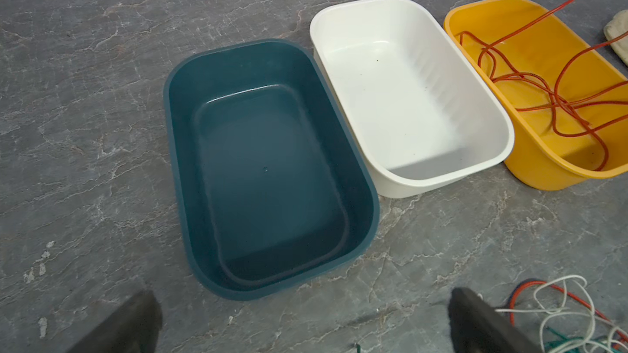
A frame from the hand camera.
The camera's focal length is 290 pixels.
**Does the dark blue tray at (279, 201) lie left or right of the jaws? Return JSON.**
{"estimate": "left"}

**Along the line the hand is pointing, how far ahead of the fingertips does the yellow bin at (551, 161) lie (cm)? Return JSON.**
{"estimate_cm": 18.6}

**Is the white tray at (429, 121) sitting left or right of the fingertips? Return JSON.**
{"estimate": "right"}

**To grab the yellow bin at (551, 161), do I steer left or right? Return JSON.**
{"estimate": "right"}

